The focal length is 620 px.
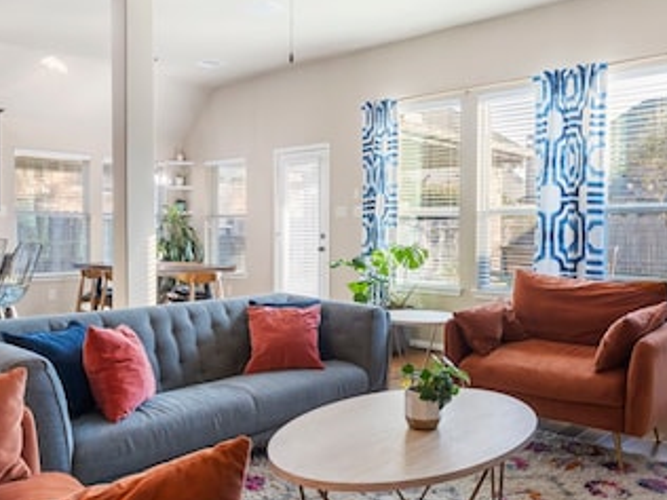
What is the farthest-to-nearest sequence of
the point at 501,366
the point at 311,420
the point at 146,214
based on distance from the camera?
1. the point at 146,214
2. the point at 501,366
3. the point at 311,420

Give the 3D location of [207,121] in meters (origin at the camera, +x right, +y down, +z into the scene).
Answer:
(-1.55, -1.61, 7.85)

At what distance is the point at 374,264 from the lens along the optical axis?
5248 mm

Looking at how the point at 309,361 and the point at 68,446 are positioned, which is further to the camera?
the point at 309,361

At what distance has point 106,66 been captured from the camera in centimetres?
676

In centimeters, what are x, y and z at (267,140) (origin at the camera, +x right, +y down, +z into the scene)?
(-73, -124, 706)

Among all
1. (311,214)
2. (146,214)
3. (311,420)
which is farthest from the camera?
(311,214)

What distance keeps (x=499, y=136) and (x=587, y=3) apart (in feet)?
3.98

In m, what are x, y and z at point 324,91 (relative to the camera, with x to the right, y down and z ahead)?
(-0.08, -1.65, 6.46)

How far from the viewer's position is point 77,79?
6752mm

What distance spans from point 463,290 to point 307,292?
77.3 inches

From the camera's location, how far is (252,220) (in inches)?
286

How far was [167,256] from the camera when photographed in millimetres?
7826

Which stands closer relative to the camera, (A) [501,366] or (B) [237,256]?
(A) [501,366]

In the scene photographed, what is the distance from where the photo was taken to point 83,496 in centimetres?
105

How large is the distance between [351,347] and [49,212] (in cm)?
504

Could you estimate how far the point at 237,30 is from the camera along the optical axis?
5543 millimetres

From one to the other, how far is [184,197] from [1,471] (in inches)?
262

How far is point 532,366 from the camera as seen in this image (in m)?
3.13

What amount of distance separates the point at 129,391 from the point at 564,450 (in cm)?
209

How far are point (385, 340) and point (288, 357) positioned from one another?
56 centimetres

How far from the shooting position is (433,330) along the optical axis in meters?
5.56

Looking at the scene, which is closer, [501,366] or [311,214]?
[501,366]
